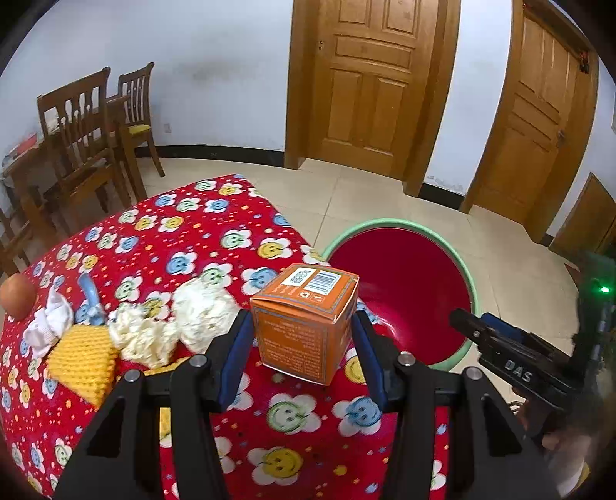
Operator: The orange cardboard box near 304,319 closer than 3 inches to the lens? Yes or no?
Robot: no
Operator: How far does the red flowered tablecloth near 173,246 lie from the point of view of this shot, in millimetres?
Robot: approximately 265 millimetres
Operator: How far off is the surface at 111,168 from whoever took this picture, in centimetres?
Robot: approximately 86.1 centimetres
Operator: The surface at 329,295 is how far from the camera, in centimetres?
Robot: approximately 10.6 centimetres
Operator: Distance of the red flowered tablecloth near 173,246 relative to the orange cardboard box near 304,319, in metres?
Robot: approximately 0.238 metres
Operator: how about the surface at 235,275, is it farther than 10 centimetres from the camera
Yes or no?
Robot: yes
